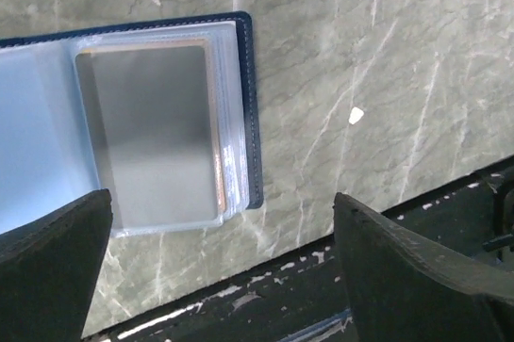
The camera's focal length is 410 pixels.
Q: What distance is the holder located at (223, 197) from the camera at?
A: 20.2 cm
